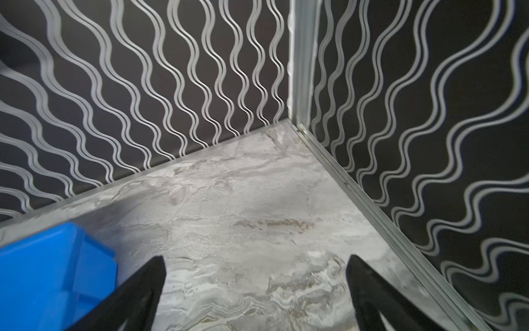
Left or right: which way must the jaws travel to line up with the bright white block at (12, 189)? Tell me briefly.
I'd need a view that shows the bright white block, and this one doesn't.
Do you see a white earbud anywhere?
no
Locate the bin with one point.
(43, 266)
